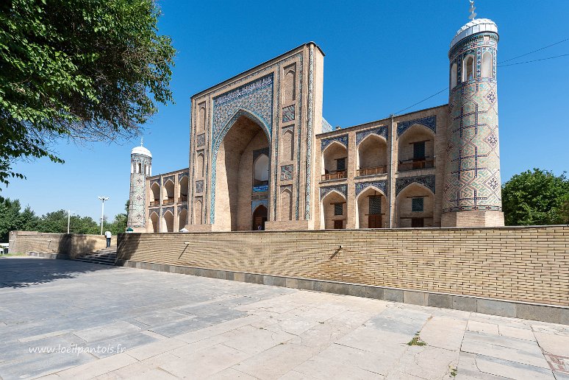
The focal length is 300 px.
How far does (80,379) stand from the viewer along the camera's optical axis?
3.02 meters

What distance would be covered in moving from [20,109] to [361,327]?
7.76 meters

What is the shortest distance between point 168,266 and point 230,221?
889 centimetres

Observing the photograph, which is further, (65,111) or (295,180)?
(295,180)

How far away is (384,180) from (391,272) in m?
8.38

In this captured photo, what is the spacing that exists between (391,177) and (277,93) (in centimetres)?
802

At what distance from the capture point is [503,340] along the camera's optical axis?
14.3 ft

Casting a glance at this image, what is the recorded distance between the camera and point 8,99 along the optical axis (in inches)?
251

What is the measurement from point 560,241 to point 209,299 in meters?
7.06

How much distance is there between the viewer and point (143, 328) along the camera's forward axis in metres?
4.69

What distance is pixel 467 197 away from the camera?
1177 centimetres

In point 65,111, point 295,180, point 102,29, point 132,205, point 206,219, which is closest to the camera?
point 102,29

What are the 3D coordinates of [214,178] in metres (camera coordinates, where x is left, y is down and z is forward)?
(4.72, -0.77, 20.39)

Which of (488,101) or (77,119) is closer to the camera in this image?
(77,119)

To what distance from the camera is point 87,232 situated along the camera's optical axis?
2104 inches

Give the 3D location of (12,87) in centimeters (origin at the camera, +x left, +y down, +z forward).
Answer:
(537, -203, 599)

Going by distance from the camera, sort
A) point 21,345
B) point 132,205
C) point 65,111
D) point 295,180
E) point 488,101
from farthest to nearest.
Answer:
point 132,205, point 295,180, point 488,101, point 65,111, point 21,345

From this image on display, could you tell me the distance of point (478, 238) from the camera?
20.2ft

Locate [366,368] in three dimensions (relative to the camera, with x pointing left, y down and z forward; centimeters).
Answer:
(-92, 200, 340)

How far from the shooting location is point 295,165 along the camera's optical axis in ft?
54.1

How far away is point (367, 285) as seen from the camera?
289 inches

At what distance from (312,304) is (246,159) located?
1580 centimetres
